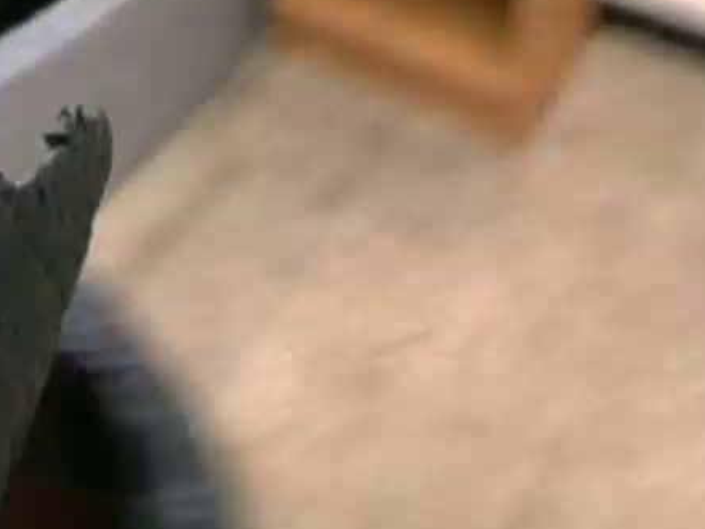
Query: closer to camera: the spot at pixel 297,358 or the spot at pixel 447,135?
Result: The closer one is the spot at pixel 297,358.
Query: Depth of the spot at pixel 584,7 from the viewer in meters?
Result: 1.09 m, roughly.
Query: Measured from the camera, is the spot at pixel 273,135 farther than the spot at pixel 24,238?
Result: yes
